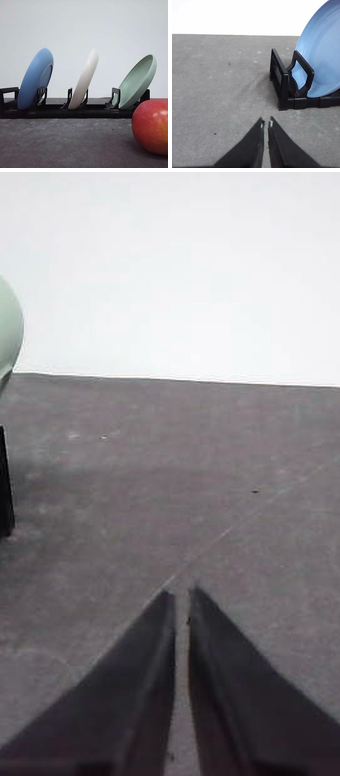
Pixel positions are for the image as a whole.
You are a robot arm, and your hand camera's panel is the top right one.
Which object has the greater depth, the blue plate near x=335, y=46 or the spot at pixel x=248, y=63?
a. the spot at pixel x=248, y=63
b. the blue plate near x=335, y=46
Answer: a. the spot at pixel x=248, y=63
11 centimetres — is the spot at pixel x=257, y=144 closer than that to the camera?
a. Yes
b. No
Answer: a. Yes
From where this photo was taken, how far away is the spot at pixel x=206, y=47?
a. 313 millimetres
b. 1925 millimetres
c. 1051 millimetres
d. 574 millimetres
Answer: d. 574 millimetres
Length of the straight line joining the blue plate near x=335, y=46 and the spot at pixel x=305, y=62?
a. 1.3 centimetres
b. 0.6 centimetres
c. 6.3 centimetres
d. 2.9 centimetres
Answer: c. 6.3 centimetres
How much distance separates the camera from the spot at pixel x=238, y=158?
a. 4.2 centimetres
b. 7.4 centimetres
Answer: b. 7.4 centimetres
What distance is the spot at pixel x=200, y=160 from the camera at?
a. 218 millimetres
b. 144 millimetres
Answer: a. 218 millimetres
